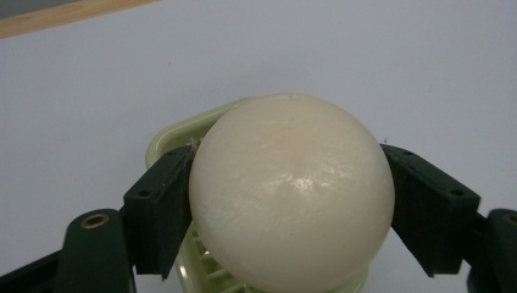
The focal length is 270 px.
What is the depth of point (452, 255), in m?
0.069
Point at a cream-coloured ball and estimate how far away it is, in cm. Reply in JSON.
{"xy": [292, 187], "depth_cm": 7.1}
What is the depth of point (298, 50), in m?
0.229
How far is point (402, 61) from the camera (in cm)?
22.2
